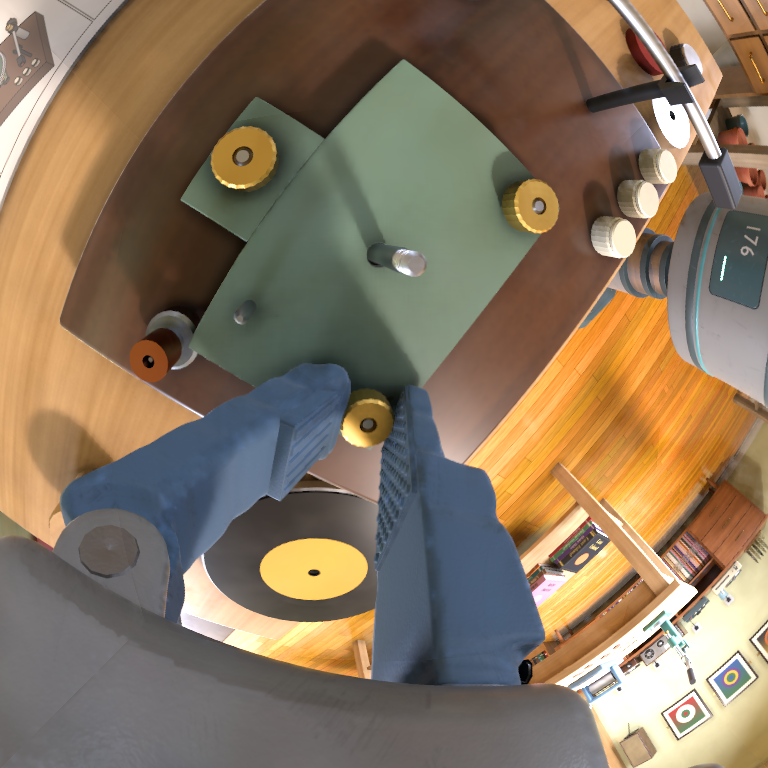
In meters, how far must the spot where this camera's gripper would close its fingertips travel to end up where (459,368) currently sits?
0.043

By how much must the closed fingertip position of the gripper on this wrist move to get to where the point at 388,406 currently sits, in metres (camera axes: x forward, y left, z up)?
(-0.014, 0.001, 0.006)

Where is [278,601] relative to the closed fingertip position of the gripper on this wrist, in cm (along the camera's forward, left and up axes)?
(11.4, 9.5, -17.6)

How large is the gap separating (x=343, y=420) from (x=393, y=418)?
0.019 m

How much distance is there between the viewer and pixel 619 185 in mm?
138

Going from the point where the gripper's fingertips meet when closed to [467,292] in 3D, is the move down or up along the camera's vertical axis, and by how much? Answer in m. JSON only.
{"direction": "up", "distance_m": 0.049}

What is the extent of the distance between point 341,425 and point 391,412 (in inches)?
0.75

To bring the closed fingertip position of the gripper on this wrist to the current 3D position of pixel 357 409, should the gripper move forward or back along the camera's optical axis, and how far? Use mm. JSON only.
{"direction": "back", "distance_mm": 18}

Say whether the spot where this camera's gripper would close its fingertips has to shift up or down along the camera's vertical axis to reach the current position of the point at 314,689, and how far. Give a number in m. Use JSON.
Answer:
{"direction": "down", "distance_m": 0.016}

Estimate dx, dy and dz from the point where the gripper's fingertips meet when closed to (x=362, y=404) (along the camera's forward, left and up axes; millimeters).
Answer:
(-18, 11, 6)

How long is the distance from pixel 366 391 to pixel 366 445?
2.1cm

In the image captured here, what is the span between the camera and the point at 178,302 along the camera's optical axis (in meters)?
0.124

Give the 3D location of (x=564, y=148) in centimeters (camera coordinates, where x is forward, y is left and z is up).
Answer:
(12.7, -8.6, 11.2)

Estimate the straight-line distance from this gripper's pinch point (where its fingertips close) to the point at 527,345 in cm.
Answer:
7.9

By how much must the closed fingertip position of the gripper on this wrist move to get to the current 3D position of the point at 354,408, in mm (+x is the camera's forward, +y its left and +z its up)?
(-18, 13, 5)

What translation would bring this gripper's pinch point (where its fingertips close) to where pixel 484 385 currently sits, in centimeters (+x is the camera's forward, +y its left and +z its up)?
(2.5, -4.7, 1.3)

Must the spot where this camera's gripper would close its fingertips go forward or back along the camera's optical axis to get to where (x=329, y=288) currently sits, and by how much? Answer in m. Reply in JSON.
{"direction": "back", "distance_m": 0.025}

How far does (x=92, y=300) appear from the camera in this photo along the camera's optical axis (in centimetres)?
11.3

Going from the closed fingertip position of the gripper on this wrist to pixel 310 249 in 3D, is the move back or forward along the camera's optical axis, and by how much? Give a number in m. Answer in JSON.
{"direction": "back", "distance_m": 0.032}

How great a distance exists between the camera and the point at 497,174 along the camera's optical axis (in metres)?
0.112
